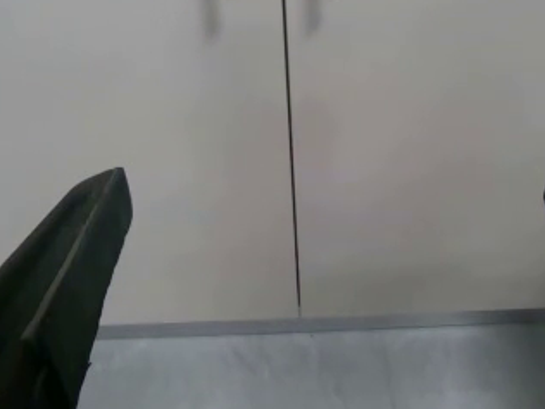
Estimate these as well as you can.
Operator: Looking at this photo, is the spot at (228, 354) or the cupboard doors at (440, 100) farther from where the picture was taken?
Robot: The spot at (228, 354)
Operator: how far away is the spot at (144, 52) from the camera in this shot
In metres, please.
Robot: 0.500 metres
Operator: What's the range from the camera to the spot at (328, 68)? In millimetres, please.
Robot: 512 millimetres
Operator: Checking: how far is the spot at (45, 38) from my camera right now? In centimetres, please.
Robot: 49.1 centimetres
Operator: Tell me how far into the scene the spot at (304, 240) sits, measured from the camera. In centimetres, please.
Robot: 67.2 centimetres
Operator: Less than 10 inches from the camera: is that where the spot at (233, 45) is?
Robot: No
